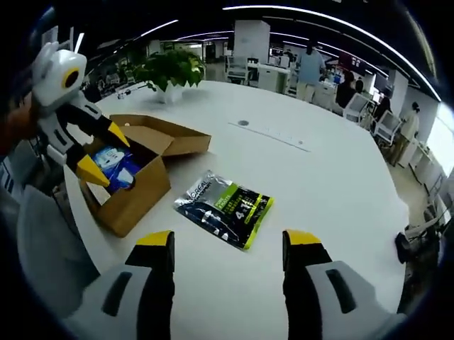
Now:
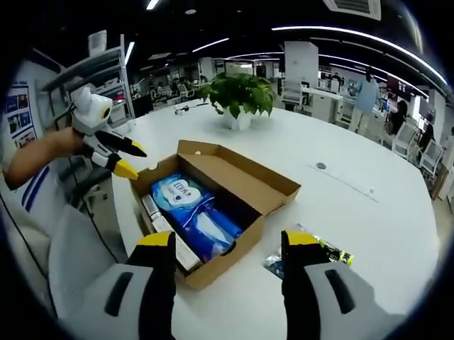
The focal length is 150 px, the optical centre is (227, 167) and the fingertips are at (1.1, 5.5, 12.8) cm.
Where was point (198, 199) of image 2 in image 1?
[121, 158]
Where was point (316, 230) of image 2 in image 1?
[230, 175]
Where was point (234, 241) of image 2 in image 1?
[134, 177]
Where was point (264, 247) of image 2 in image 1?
[175, 192]
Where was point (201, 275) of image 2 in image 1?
[113, 212]
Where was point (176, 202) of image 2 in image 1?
[106, 165]
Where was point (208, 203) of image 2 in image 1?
[128, 159]
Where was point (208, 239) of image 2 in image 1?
[123, 184]
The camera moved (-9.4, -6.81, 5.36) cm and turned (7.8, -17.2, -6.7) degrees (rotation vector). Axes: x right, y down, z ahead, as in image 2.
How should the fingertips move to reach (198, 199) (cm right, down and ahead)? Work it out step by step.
Same point in image 1: (121, 158)
Lens distortion: too large to triangulate
Depth ≈ 31.1 cm
Right of the camera ≈ -6.3 cm
Down from the camera ≈ 6.9 cm
From the fingertips = (right, down, depth) − fingertips = (-6.3, 6.9, 31.1) − (1.1, 5.5, 12.8) = (-7.4, 1.4, 18.3) cm
Between the fingers? no
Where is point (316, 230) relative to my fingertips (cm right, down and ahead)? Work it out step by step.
Same point in image 1: (230, 175)
Lens distortion: too large to triangulate
Depth ≈ 26.1 cm
Right of the camera ≈ 19.3 cm
Down from the camera ≈ 13.7 cm
From the fingertips = (right, down, depth) − fingertips = (19.3, 13.7, 26.1) − (1.1, 5.5, 12.8) = (18.2, 8.2, 13.3) cm
Between the fingers? no
